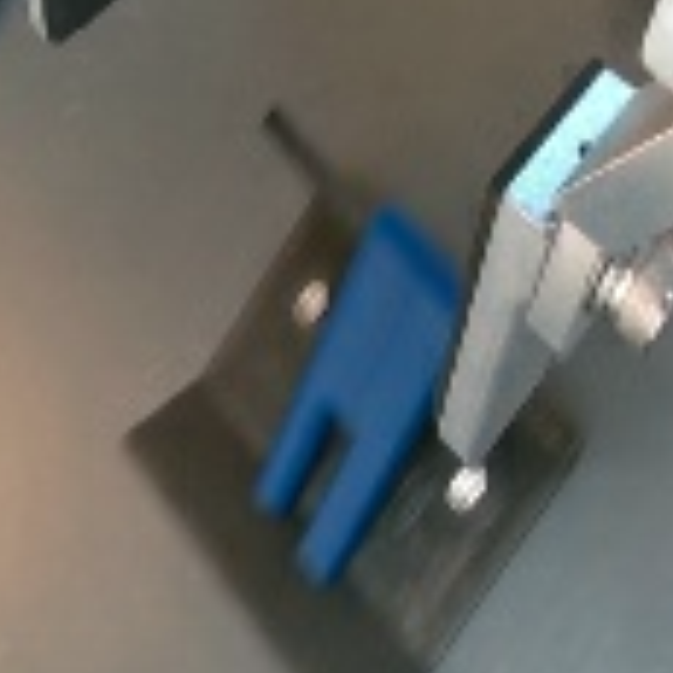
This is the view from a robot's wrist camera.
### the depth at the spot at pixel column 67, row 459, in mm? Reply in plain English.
Seen from the camera, the spot at pixel column 67, row 459 lies at a depth of 374 mm.

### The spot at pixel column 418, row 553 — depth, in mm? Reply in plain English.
In this image, the depth of the spot at pixel column 418, row 553 is roughly 329 mm.

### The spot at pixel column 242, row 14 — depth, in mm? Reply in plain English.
The depth of the spot at pixel column 242, row 14 is 375 mm.

